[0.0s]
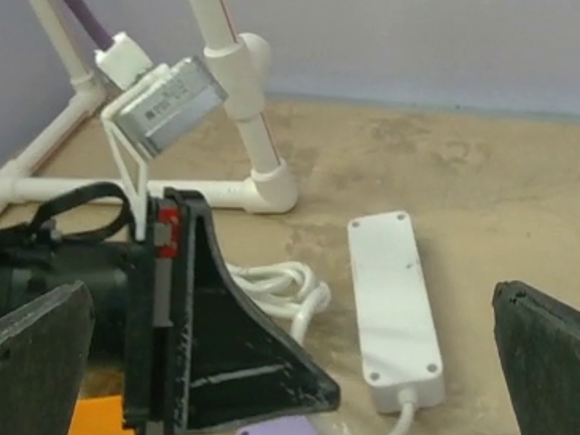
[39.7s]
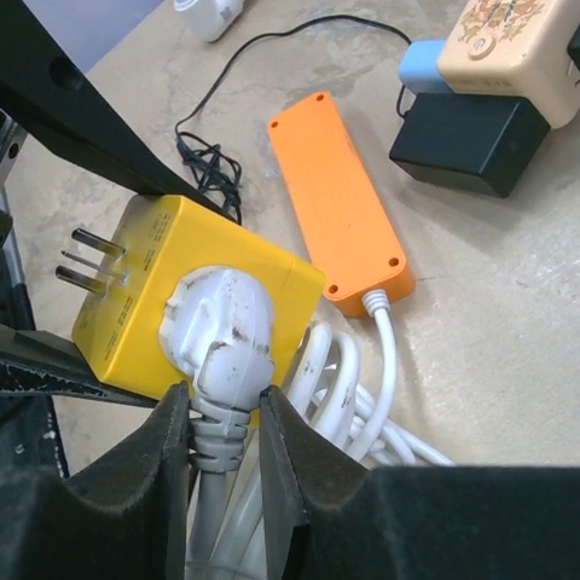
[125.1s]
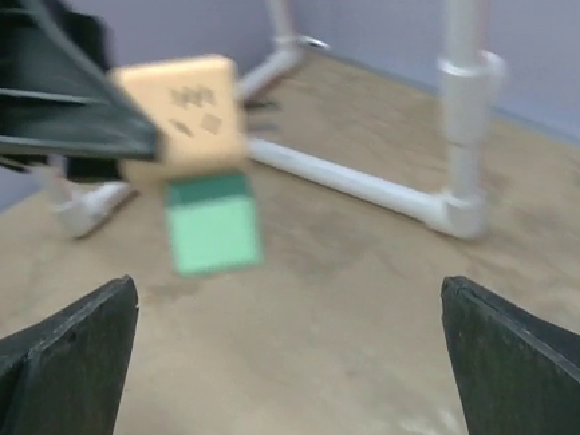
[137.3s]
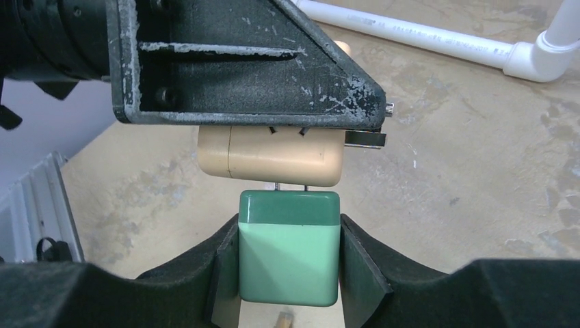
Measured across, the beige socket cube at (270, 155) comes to 0.018 meters.
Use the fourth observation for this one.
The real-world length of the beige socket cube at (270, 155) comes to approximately 0.053 meters.
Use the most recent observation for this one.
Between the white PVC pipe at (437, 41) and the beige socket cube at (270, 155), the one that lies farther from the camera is the white PVC pipe.
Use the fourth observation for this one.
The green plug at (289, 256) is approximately 0.038 meters in width.
